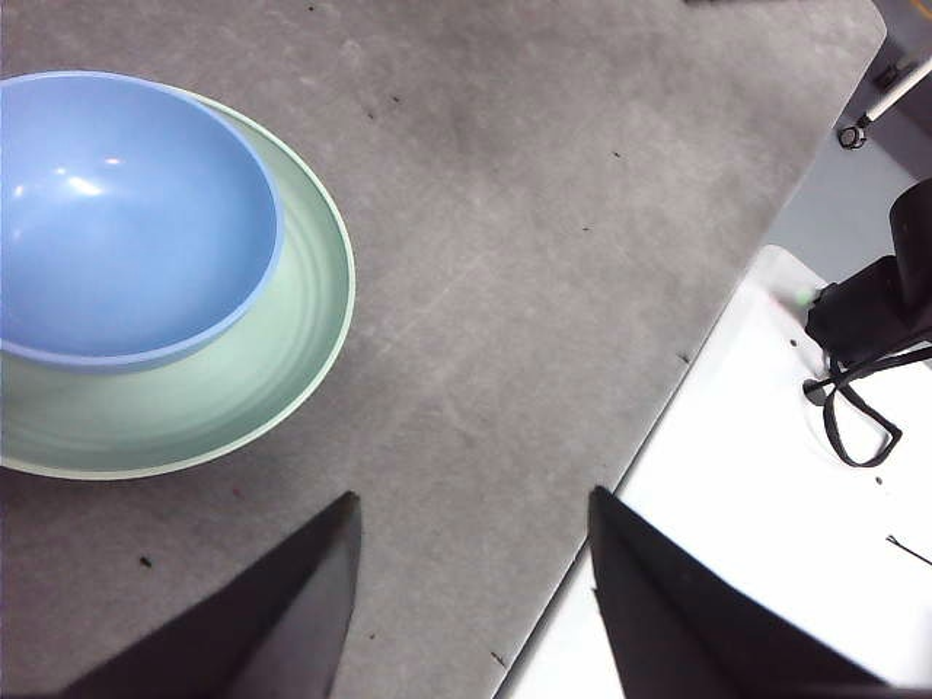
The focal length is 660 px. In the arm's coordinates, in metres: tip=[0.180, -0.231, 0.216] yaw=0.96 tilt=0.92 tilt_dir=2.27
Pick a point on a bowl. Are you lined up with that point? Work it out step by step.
Bowl: at (143, 226)
Going straight down, the gripper lands at: (333, 637)
Error right in the picture: about -0.105 m
Error up in the picture: about 0.152 m
Picture right, in the arm's axes = (cos(yaw), sin(yaw)) = (cos(0.96), sin(0.96)) = (0.574, 0.819)
Picture up, in the arm's axes = (-sin(yaw), cos(yaw)) = (-0.819, 0.574)
Move = error right * picture right + error up * picture up = -0.105 * (0.574, 0.819) + 0.152 * (-0.819, 0.574) = (-0.185, 0.001) m
New position = tip + move = (0.180, -0.231) + (-0.185, 0.001) = (-0.005, -0.230) m
Length of the move = sqrt((-0.185)^2 + 0.001^2) = 0.185 m
Lined up (within 0.02 m)? 0.185 >= 0.02, so no
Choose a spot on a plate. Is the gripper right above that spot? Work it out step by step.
Plate: at (166, 418)
Going straight down, the gripper lands at: (333, 637)
Error right in the picture: about -0.080 m
Error up in the picture: about 0.072 m
Picture right, in the arm's axes = (cos(yaw), sin(yaw)) = (cos(0.96), sin(0.96)) = (0.574, 0.819)
Picture up, in the arm's axes = (-sin(yaw), cos(yaw)) = (-0.819, 0.574)
Move = error right * picture right + error up * picture up = -0.080 * (0.574, 0.819) + 0.072 * (-0.819, 0.574) = (-0.105, -0.024) m
New position = tip + move = (0.180, -0.231) + (-0.105, -0.024) = (0.075, -0.255) m
Length of the move = sqrt((-0.105)^2 + (-0.024)^2) = 0.108 m
Lined up (within 0.02 m)? 0.108 >= 0.02, so no
